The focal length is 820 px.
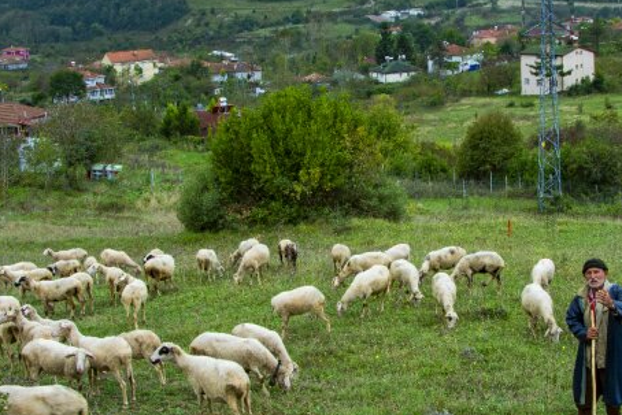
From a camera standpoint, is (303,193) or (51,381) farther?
(303,193)

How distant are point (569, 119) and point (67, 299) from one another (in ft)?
167

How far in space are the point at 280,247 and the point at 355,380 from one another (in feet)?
28.3

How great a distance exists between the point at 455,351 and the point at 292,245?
8.12 m

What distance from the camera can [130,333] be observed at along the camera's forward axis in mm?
12522

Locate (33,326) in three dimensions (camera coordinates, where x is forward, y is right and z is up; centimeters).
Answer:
(1308, -425, -183)

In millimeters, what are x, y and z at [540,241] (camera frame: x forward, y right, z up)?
(23038, 6595, -984)

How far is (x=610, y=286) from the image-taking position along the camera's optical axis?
9.09 meters

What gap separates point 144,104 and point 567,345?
66.4 metres

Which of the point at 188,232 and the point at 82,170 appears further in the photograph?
the point at 82,170

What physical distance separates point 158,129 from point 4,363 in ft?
191

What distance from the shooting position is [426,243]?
2331cm

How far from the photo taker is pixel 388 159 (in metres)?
46.3

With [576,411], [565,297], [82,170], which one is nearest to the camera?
[576,411]

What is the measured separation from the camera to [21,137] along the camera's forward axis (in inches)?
1970

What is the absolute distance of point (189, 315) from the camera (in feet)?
52.9

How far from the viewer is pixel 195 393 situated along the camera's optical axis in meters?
10.9

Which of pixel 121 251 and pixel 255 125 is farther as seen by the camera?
pixel 255 125

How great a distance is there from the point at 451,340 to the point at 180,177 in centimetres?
3467

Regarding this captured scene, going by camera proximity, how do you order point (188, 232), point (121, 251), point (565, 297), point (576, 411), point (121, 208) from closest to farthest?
point (576, 411) < point (565, 297) < point (121, 251) < point (188, 232) < point (121, 208)

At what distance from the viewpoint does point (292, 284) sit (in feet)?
59.4

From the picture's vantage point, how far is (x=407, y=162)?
163 feet

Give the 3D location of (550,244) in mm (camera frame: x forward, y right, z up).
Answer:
(22404, 6687, -1034)
